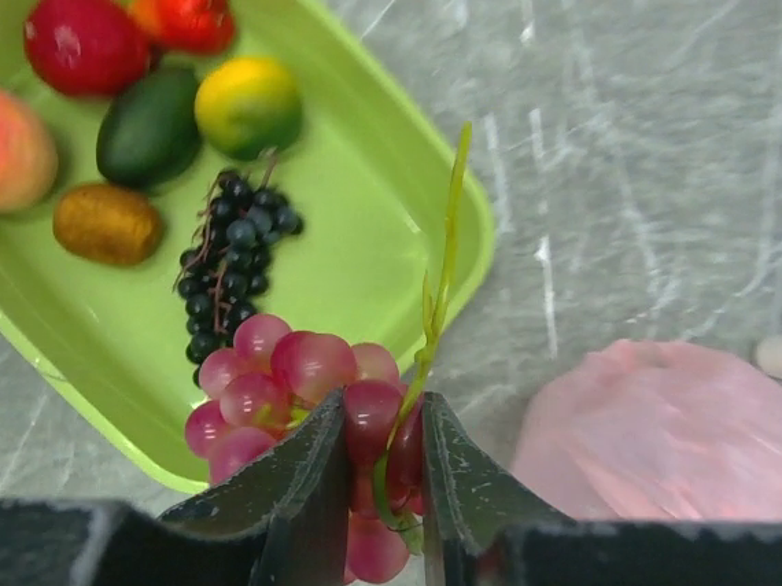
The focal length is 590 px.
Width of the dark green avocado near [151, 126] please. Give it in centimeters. Around 6.1 cm.
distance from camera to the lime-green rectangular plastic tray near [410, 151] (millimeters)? Around 422 mm.
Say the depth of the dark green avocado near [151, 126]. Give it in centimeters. Around 39.1 cm.
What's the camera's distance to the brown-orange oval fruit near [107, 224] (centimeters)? Around 38.7 cm.
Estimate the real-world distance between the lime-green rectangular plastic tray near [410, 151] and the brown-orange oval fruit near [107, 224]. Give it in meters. Around 0.210 m.
